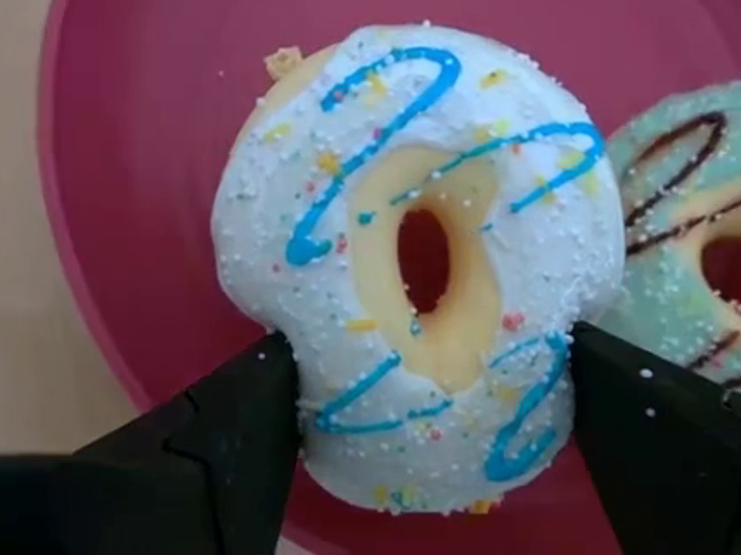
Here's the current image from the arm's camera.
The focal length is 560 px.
Input: Depth to the donut at column 414, row 130, please.
[A] 24.8 cm
[B] 43.2 cm
[C] 14.3 cm
[D] 8.2 cm
Output: D
Input: Is the donut at column 414, row 130 more than 2.9 cm wide, edge to edge?
[A] No
[B] Yes
Output: B
